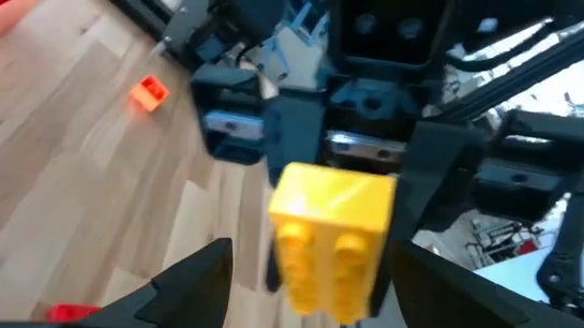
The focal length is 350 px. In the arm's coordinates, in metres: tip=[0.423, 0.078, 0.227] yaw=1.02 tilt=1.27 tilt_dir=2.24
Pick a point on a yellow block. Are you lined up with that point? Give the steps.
Yellow block: pixel (330, 209)
Where the gripper would land if lowered straight down: (318, 256)
Gap right in the picture ≈ -0.007 m, ignoring height (the point only appears right of the landing spot because of the viewpoint)
Gap up in the picture ≈ 0.009 m
Picture right, in the arm's axes = (cos(yaw), sin(yaw)) = (cos(1.02), sin(1.02)) = (0.523, 0.852)
Picture up, in the arm's axes = (-sin(yaw), cos(yaw)) = (-0.852, 0.523)
Move = gap right × picture right + gap up × picture up = -0.007 × (0.523, 0.852) + 0.009 × (-0.852, 0.523) = (-0.011, -0.001) m
Goal = tip + move = (0.423, 0.078) + (-0.011, -0.001) = (0.412, 0.077) m
Length of the move = √((-0.011)² + (-0.001)²) = 0.011 m
Lined up (within 0.02 m)? 0.011 < 0.02, so yes
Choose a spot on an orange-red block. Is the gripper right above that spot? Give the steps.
Orange-red block: pixel (149, 92)
Where the gripper would land if lowered straight down: (318, 256)
Gap right in the picture ≈ -0.030 m
Gap up in the picture ≈ 0.317 m
Picture right, in the arm's axes = (cos(yaw), sin(yaw)) = (cos(1.02), sin(1.02)) = (0.523, 0.852)
Picture up, in the arm's axes = (-sin(yaw), cos(yaw)) = (-0.852, 0.523)
Move = gap right × picture right + gap up × picture up = -0.030 × (0.523, 0.852) + 0.317 × (-0.852, 0.523) = (-0.286, 0.140) m
Goal = tip + move = (0.423, 0.078) + (-0.286, 0.140) = (0.137, 0.218) m
Length of the move = √((-0.286)² + 0.140²) = 0.318 m
Lined up (within 0.02 m)? 0.318 ≥ 0.02, so no
